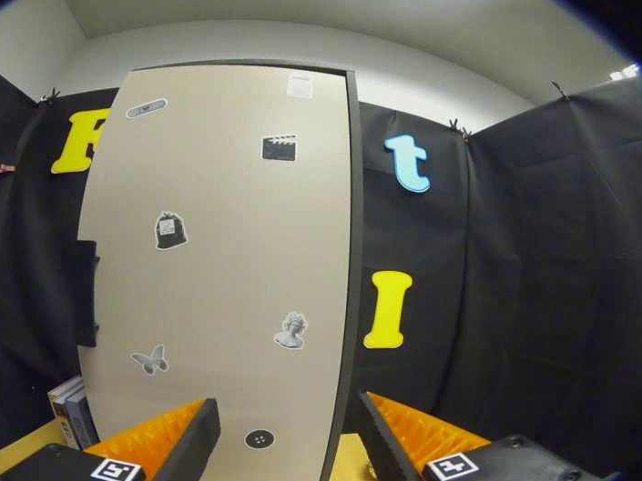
Can you tell how much farther the camera is from the small white label seen at column 299, row 85 than from the butterfly seen at column 148, row 362?
[a] 3 centimeters [b] 10 centimeters [c] 6 centimeters [d] 17 centimeters
[b]
20 centimeters: is the clapperboard seen at column 280, row 147 farther than that from the camera?
[a] No [b] Yes
[b]
Let me know the depth of the sack seen at column 170, row 231.
[a] 15 centimeters [b] 48 centimeters [c] 27 centimeters [d] 9 centimeters
[c]
How far away from the viewer does the cabinet door seen at column 225, row 280 sit?
[a] 14 centimeters [b] 28 centimeters
[b]
What distance separates the cabinet door seen at column 225, row 280 from the clapperboard seen at column 280, row 147?
[a] 10 centimeters [b] 18 centimeters
[b]
